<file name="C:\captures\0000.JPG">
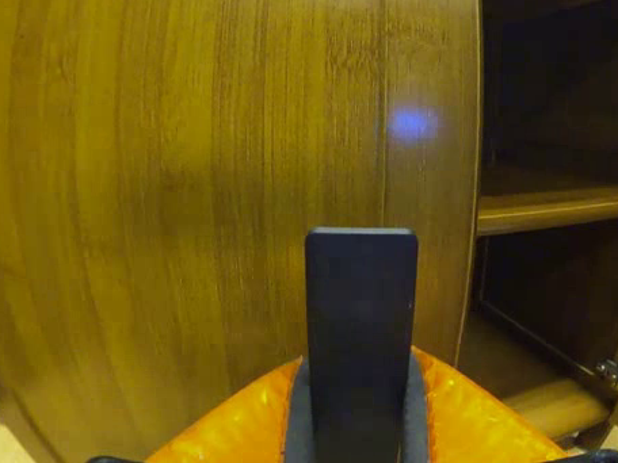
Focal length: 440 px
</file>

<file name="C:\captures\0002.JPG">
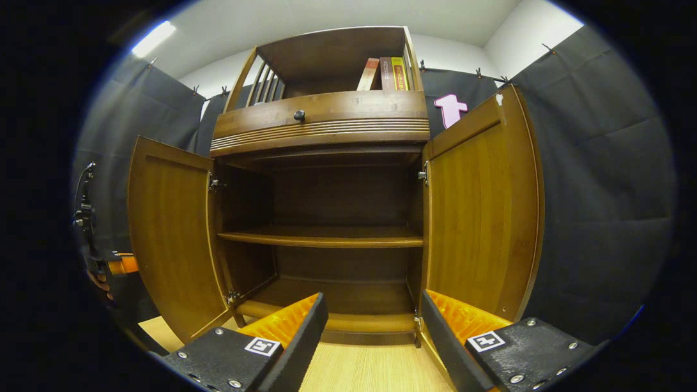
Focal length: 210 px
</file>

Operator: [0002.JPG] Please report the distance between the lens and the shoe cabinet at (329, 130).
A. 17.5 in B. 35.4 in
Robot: A
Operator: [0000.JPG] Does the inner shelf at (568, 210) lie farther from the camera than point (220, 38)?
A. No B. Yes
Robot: B
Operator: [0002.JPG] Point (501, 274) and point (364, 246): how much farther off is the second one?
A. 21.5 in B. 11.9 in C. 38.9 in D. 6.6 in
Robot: B
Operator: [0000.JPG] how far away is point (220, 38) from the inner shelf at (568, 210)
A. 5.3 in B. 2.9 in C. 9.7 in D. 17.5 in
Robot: C
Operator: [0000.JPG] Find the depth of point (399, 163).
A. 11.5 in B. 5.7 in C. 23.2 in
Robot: B
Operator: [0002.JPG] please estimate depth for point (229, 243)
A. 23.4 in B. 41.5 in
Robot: A
